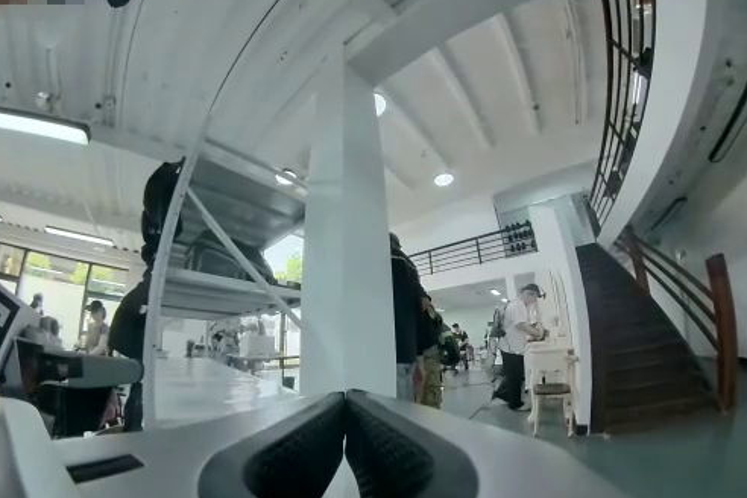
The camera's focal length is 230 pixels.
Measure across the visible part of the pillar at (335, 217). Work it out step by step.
Physical size ≈ 30.2 cm
Endpoints: (305, 217), (386, 217)
Apparent size = 386 − 305 = 81 px
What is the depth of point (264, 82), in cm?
124.5
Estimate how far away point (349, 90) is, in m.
0.907
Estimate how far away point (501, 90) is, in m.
3.672
